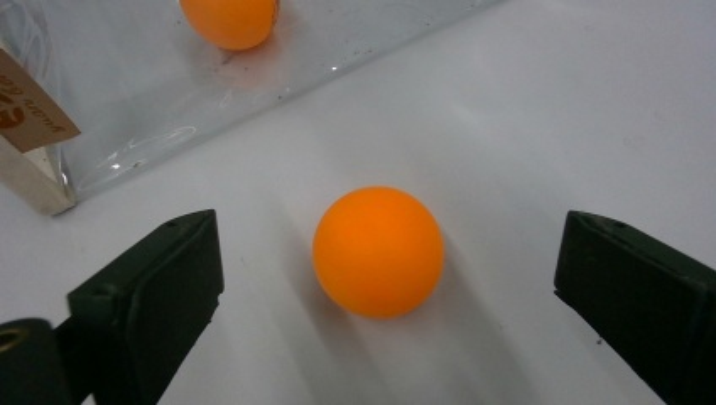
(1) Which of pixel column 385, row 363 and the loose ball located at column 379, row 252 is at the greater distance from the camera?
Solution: pixel column 385, row 363
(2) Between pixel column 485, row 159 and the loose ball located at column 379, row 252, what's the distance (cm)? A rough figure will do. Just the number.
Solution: 7
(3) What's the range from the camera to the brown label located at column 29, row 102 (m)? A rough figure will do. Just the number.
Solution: 0.11
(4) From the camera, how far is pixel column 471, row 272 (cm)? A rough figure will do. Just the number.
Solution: 13
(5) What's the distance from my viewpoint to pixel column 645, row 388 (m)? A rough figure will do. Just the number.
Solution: 0.11
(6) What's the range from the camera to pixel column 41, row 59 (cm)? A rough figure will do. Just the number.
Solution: 17
